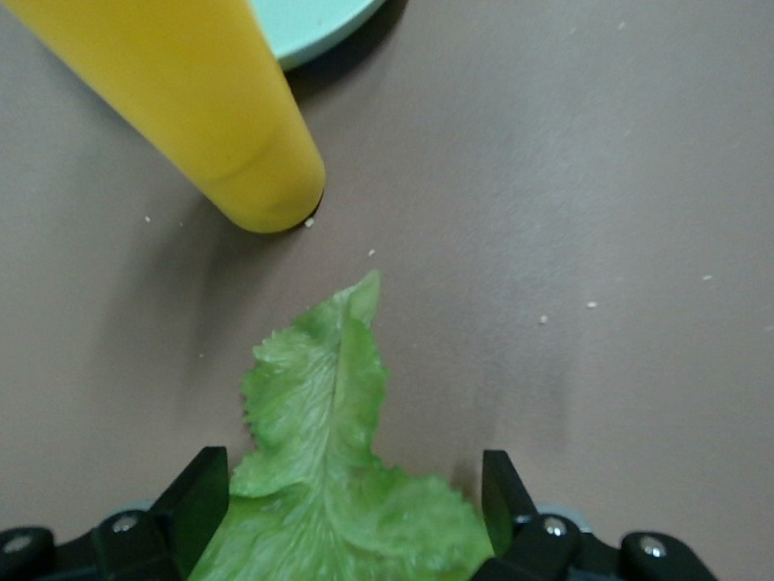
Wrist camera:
Prompt: Starting above the yellow squeeze bottle near column 189, row 72, does the gripper need to move left in the image to reach the lettuce leaf near column 318, row 511?
Options: yes | no
Response: no

Prompt: With a horizontal ruler's zero at the left edge of the photo, which has the larger reading, the yellow squeeze bottle near column 189, row 72 or the lettuce leaf near column 318, row 511?
Options: the lettuce leaf | the yellow squeeze bottle
Response: the lettuce leaf

